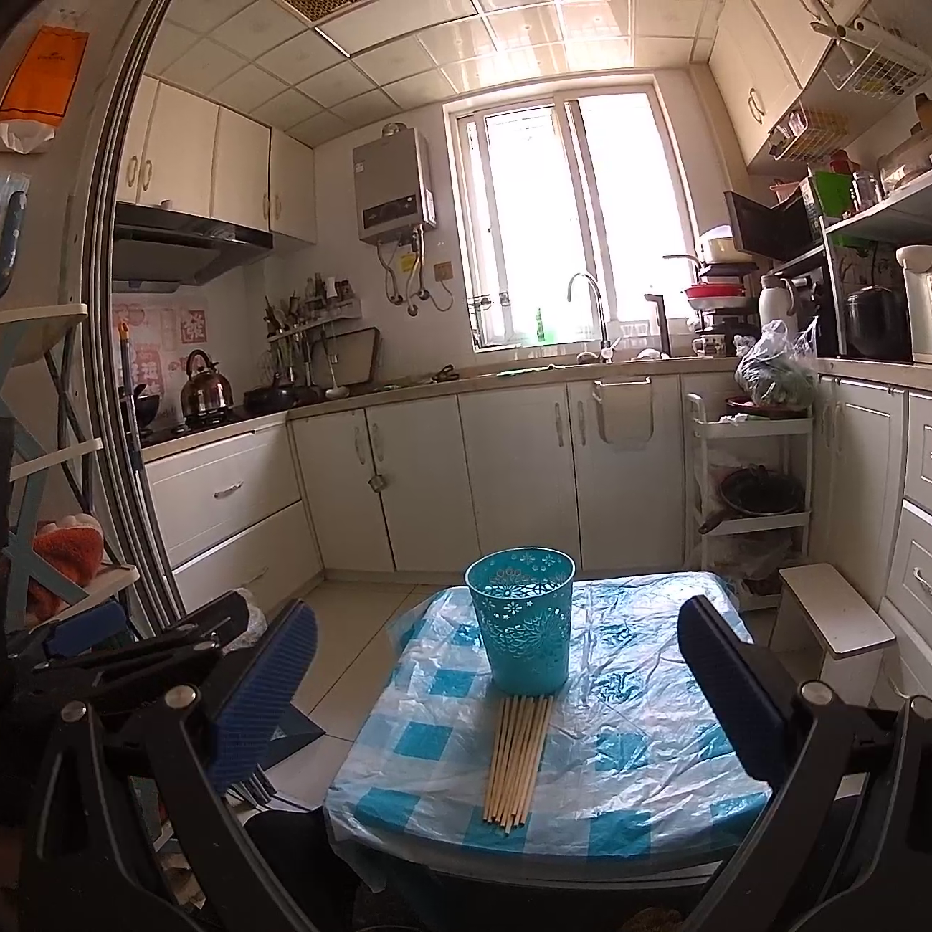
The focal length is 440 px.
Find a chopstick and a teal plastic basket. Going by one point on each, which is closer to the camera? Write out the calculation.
Chopstick: at (522, 726), depth ≈ 44.5 cm
Teal plastic basket: at (495, 581), depth ≈ 56.3 cm
Depths: 44.5 < 56.3
Closer to the camera: chopstick
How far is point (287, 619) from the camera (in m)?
0.098
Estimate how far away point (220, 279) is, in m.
1.784
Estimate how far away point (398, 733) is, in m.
0.450
